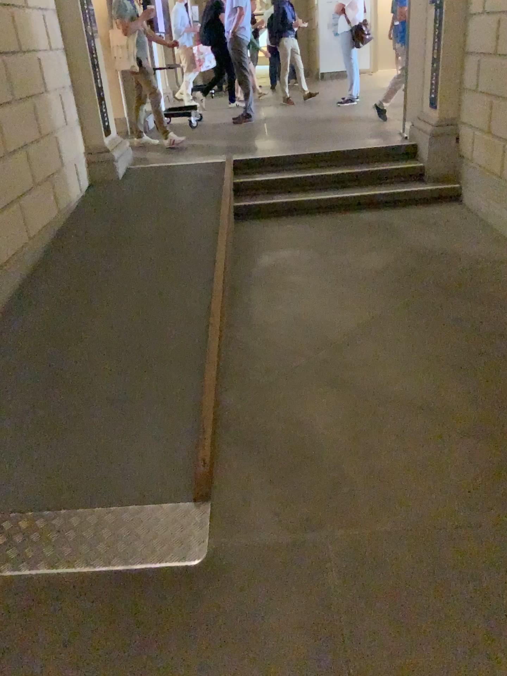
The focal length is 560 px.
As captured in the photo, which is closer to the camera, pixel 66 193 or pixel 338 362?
pixel 338 362

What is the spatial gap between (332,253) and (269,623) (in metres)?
3.04

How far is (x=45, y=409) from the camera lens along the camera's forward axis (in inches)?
99.4

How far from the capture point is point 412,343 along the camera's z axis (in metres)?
2.93

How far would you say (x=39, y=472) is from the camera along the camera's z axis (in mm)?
2197

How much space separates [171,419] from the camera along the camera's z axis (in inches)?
94.2

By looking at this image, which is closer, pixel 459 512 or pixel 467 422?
pixel 459 512

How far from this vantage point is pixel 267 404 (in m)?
2.55

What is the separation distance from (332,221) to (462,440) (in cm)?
308

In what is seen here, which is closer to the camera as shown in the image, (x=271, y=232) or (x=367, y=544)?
(x=367, y=544)

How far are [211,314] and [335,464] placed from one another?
1.25 metres

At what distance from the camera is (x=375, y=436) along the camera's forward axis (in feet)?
7.50

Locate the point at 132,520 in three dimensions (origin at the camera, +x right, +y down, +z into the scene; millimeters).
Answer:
(-419, 661, 1957)

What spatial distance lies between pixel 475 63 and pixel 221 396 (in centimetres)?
372

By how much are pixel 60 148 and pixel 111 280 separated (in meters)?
1.53

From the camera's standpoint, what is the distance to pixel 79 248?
4016 mm

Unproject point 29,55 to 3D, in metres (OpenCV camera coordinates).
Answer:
(-1.54, -1.90, 3.87)

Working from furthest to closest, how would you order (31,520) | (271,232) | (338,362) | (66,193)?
(271,232)
(66,193)
(338,362)
(31,520)

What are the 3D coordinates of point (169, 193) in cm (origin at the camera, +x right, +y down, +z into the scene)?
(-73, -121, 491)

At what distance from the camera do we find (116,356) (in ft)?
9.30

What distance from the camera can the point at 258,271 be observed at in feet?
13.1

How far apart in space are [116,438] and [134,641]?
2.94ft

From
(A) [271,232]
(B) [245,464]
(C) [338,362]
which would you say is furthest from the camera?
(A) [271,232]
